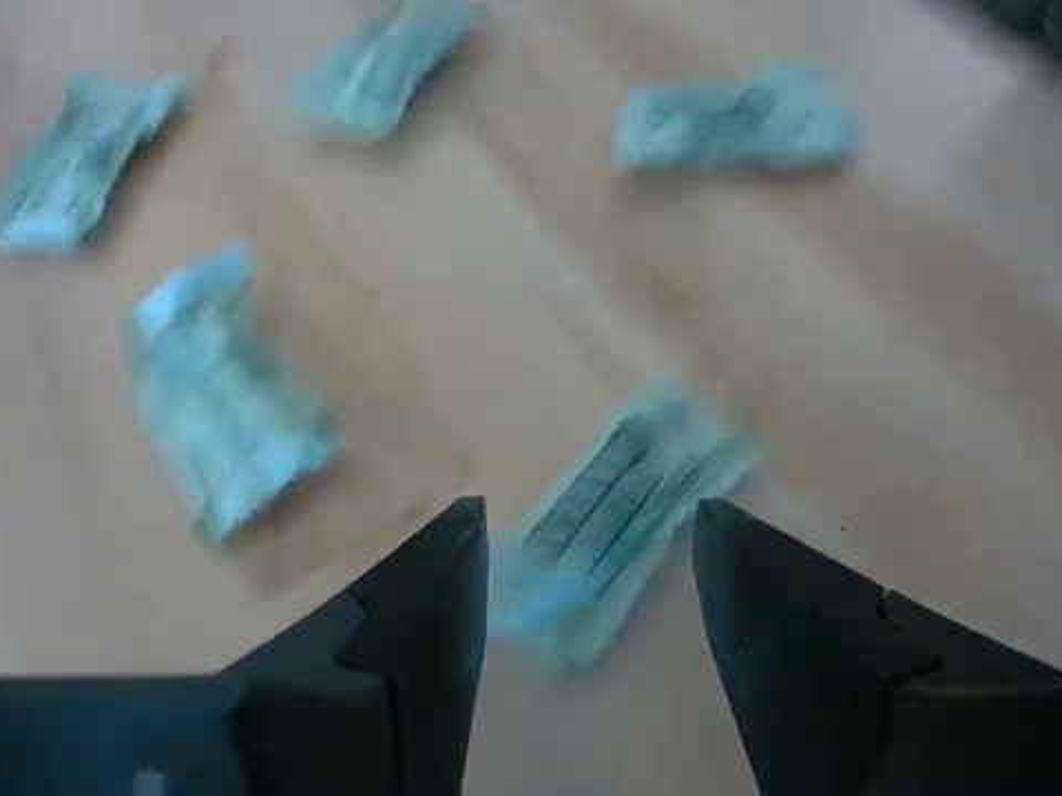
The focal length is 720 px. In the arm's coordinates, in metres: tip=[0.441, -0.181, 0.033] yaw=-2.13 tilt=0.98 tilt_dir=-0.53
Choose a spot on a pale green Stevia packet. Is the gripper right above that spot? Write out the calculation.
Pale green Stevia packet: pixel (38, 220)
Spot straight below the gripper: (593, 546)
Offset right in the image ≈ -0.124 m
Offset up in the image ≈ 0.083 m
Image right, in the arm's axes = (cos(yaw), sin(yaw)) = (cos(-2.13), sin(-2.13)) = (-0.531, -0.848)
Image up, in the arm's axes = (-sin(yaw), cos(yaw)) = (0.848, -0.531)
Move = offset right × image right + offset up × image up = -0.124 × (-0.531, -0.848) + 0.083 × (0.848, -0.531) = (0.136, 0.061) m
Target = tip + move = (0.441, -0.181) + (0.136, 0.061) = (0.577, -0.120) m
Distance to move = √(0.136² + 0.061²) = 0.149 m
Lined up (within 0.02 m)? 0.149 ≥ 0.02, so no
